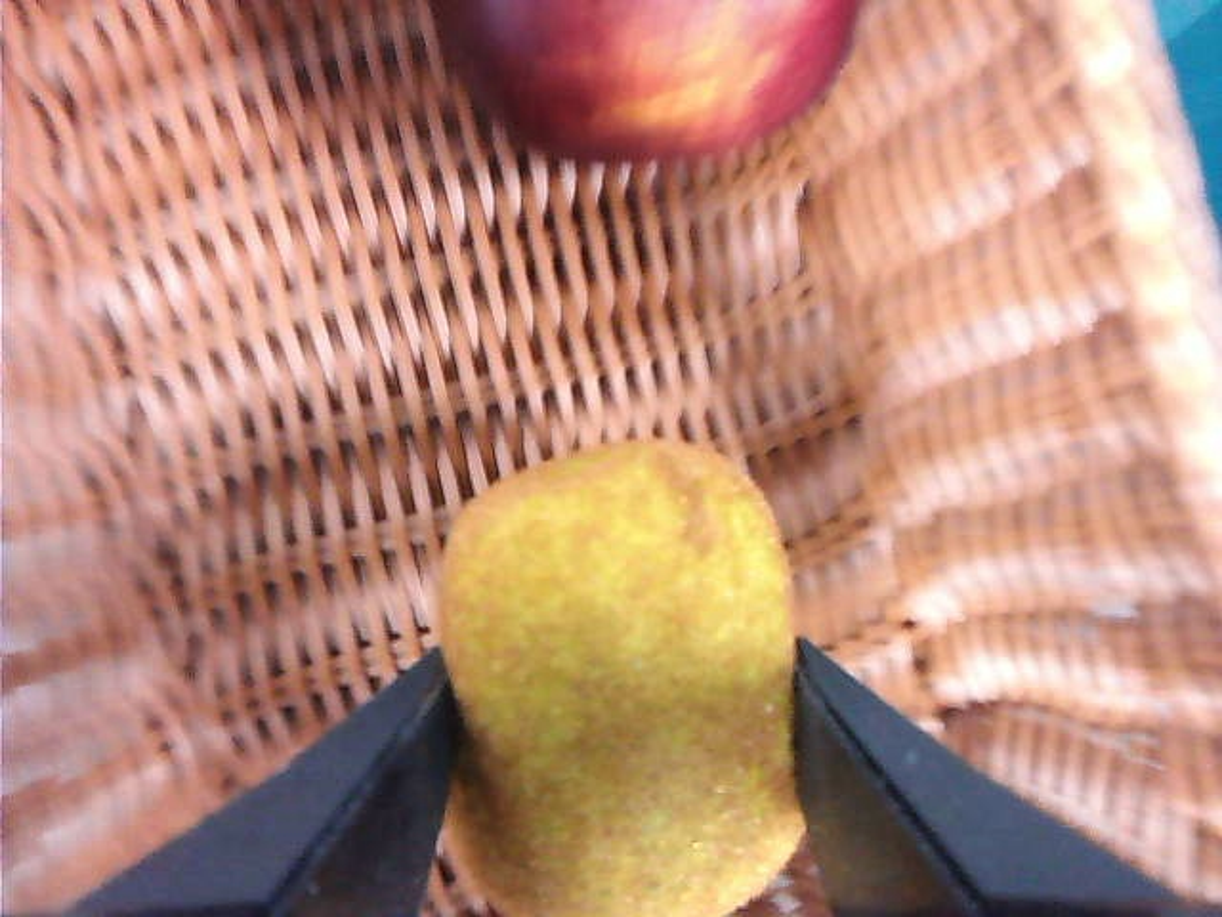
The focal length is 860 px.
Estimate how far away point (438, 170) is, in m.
0.164
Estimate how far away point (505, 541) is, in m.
0.112
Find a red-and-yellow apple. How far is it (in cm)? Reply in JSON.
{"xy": [650, 67], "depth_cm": 11.9}
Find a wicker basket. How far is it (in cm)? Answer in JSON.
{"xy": [249, 440], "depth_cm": 16.1}
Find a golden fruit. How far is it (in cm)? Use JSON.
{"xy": [623, 669], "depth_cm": 10.5}
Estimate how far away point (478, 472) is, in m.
0.164
